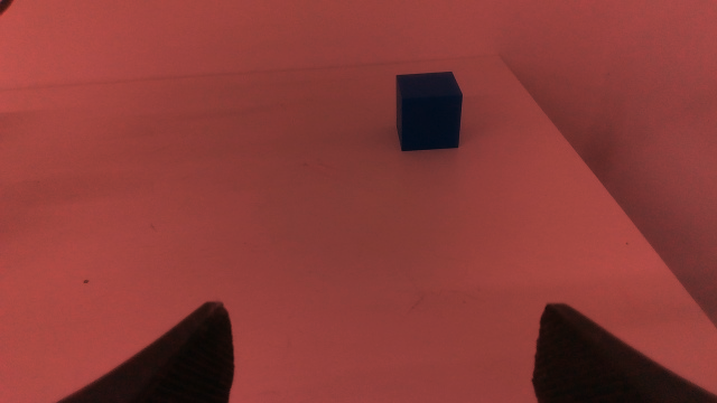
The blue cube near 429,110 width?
5.5 cm
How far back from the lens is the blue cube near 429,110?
42.6 cm
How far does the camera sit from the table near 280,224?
37.4 cm
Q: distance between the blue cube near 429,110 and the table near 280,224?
16.0 cm
